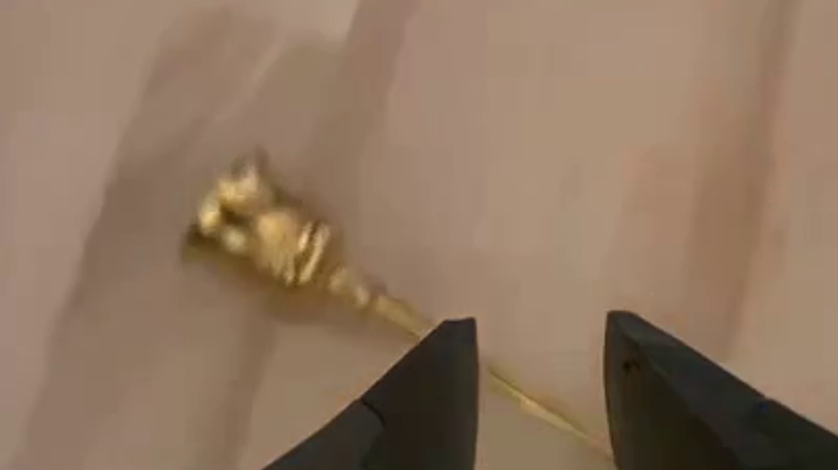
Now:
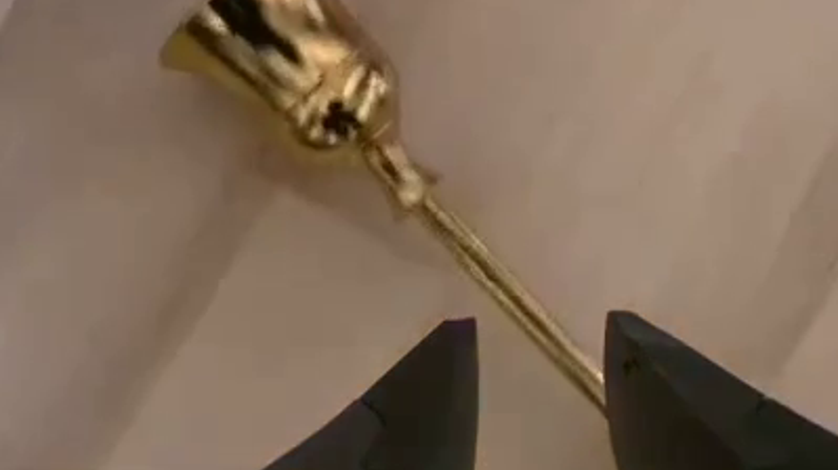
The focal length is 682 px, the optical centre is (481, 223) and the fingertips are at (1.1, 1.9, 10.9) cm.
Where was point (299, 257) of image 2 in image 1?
[308, 370]
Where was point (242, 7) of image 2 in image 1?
[221, 212]
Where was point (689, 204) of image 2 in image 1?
[601, 251]
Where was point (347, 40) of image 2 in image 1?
[297, 208]
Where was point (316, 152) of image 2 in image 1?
[299, 292]
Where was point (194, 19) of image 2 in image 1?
[194, 229]
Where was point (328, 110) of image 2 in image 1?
[294, 259]
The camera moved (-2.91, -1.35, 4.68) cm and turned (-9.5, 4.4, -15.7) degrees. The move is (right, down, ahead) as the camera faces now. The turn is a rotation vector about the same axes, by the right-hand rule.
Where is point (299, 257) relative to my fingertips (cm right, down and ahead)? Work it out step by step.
In image 1: (308, 370)
Lens distortion: small
Without the rotation = (308, 370) rotated by (9.5, -4.4, 15.7) degrees = (236, 199)
Disparity in x = 236 − 299 = -63 px
Pixels from centre = 236 − 481 = -245 px
Depth = (focal length × move right − pixels from centre × move ahead) ÷ disparity = (682 × (-2.91) − (-245) × 4.68) ÷ (-63) = (-1984.62 − (-1146.6)) ÷ (-63) = -838.02 ÷ (-63) = 13.3 cm
Right of the camera = (x − centre x) × depth ÷ focal length = (299 − 481) × 13.3 ÷ 682 = -3.5 cm
Down from the camera = (y − centre y) × depth ÷ focal length = (257 − 223) × 13.3 ÷ 682 = 0.7 cm
From the fingertips = (right, down, depth) − fingertips = (-3.5, 0.7, 13.3) − (1.1, 1.9, 10.9) = (-4.6, -1.2, 2.4) cm
If I closed now, would that point be between the fingertips? no
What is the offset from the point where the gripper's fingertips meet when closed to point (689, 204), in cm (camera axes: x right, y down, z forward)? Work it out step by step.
In image 1: (601, 251)
Lens distortion: small
Without the rotation = (601, 251) rotated by (9.5, -4.4, 15.7) degrees = (552, 163)
Disparity in x = 552 − 689 = -137 px
Pixels from centre = 552 − 481 = 71 px
Depth = (focal length × move right − pixels from centre × move ahead) ÷ disparity = (682 × (-2.91) − 71 × 4.68) ÷ (-137) = (-1984.62 − 332.28) ÷ (-137) = -2316.9 ÷ (-137) = 16.9 cm
Right of the camera = (x − centre x) × depth ÷ focal length = (689 − 481) × 16.9 ÷ 682 = 5.2 cm
Down from the camera = (y − centre y) × depth ÷ focal length = (204 − 223) × 16.9 ÷ 682 = -0.5 cm
From the fingertips = (right, down, depth) − fingertips = (5.2, -0.5, 16.9) − (1.1, 1.9, 10.9) = (4.1, -2.4, 6.0) cm
If I closed now, would that point be between the fingertips? no
